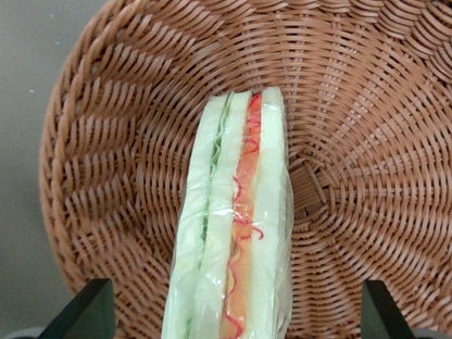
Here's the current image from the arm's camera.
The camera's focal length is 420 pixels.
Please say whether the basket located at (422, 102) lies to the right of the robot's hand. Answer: Yes.
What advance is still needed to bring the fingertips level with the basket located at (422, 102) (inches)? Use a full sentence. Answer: The fingertips would draw even with the basket located at (422, 102) after a forward move of 4 in.
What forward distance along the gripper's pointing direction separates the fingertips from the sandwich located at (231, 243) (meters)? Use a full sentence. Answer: In the pointing direction, the distance still to close between the jaws and the sandwich located at (231, 243) is 0.03 m.
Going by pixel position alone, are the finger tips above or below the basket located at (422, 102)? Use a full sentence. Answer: In the frame, the finger tips are below the basket located at (422, 102).
